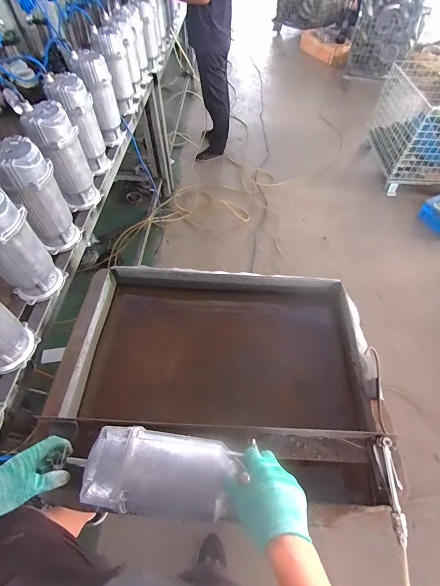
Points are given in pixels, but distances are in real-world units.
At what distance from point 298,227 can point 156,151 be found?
1145 mm

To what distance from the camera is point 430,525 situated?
1.228 m

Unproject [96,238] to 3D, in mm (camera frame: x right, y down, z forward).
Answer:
(-883, -387, 2108)

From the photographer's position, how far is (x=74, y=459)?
54.2cm

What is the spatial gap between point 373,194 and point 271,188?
88.3cm

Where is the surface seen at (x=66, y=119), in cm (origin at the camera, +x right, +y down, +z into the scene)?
(-44.1, -49.9, 84.9)

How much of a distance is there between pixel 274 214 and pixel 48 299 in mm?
1831

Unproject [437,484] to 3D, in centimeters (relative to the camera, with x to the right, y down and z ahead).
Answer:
(95.7, 84.2, 130.2)

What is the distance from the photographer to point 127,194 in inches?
91.04

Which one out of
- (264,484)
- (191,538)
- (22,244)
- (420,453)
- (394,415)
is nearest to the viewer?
(264,484)

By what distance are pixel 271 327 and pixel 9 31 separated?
1987 millimetres

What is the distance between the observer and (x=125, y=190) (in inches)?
90.16

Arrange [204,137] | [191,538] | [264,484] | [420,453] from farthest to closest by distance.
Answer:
[204,137]
[420,453]
[191,538]
[264,484]

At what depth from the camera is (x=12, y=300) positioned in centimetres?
85.7

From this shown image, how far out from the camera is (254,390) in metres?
0.858

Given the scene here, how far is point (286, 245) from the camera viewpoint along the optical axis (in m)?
2.052

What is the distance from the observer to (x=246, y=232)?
7.191 ft

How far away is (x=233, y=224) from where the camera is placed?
2236 mm

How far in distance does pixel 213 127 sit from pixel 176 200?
79.2 cm

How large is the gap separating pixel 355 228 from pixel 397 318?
73.6 centimetres

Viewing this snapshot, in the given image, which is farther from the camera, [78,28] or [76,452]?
[78,28]

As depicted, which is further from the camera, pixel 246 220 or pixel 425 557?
pixel 246 220

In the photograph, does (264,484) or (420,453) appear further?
(420,453)
